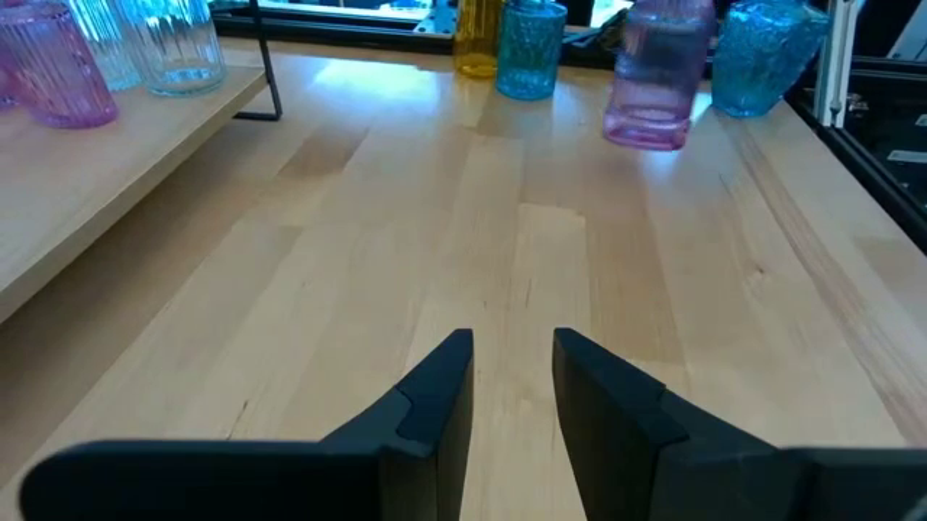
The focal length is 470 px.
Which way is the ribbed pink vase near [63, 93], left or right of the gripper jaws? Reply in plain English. The answer is left.
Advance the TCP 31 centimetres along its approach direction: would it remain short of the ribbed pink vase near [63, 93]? No.
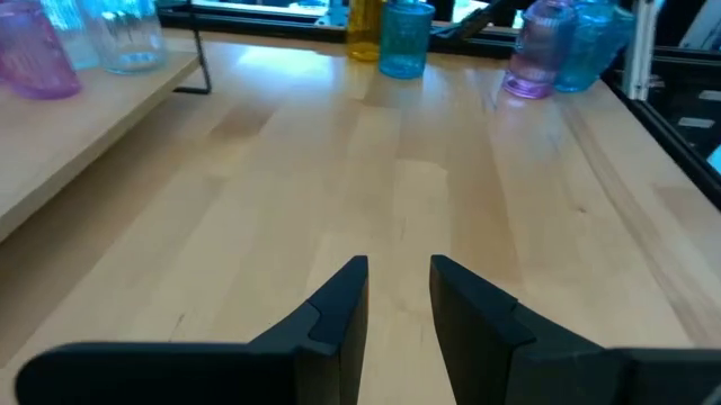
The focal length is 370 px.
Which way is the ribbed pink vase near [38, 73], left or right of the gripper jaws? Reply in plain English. The answer is left.
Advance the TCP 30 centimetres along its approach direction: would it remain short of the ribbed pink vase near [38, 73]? No.
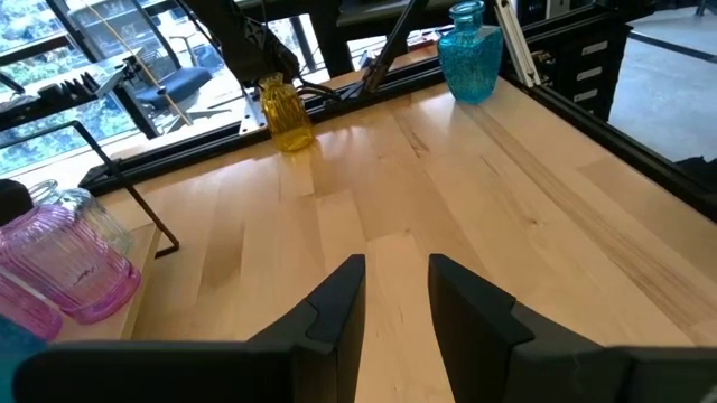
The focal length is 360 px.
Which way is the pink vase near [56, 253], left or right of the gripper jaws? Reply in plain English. The answer is left.
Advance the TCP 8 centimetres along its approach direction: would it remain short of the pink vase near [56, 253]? Yes.
